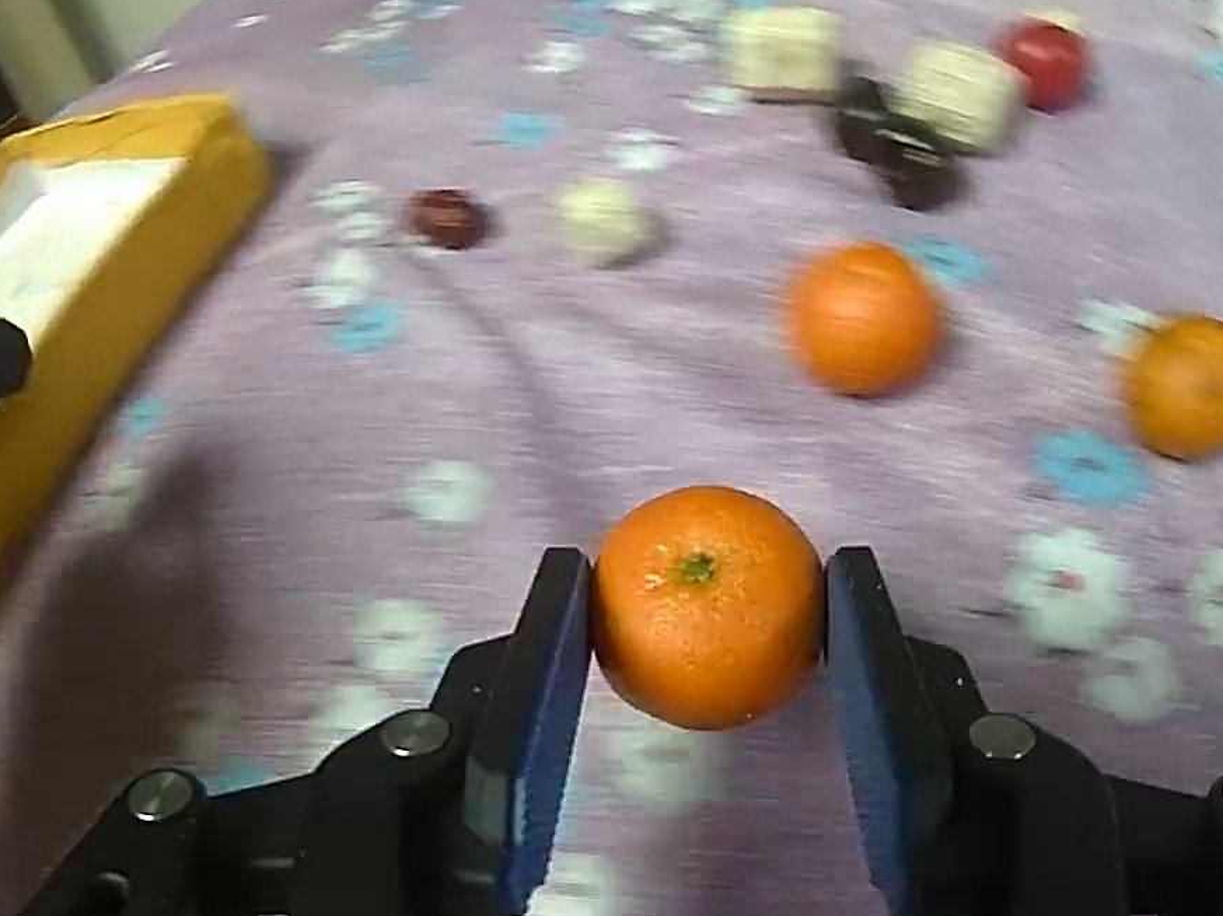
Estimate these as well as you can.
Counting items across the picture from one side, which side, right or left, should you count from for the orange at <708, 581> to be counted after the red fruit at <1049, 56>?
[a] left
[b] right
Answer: b
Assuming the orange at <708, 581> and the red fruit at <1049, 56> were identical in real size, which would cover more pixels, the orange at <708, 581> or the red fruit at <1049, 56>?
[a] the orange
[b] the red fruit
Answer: a
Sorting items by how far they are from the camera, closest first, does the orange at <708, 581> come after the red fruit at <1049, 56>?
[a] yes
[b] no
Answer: b
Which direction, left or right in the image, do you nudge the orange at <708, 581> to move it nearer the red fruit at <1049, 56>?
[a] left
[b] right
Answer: b
